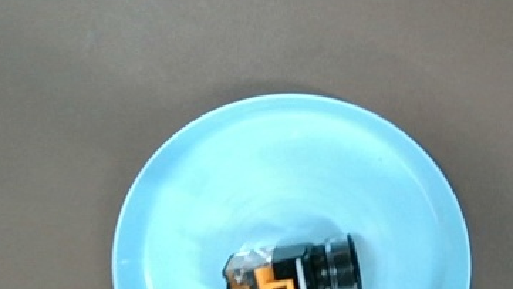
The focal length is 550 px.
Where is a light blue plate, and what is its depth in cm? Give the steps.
Location: (289, 168)
Endpoints: (112, 264), (469, 264)
Size in the image = 469 − 112 = 357 px
True size ≈ 18.5 cm
Depth = focal length × true size / size in the image = 550 × 18.5 / 357 = 28.5 cm
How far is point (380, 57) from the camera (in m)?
0.283
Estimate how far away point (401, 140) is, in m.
0.277
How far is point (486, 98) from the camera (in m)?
0.289
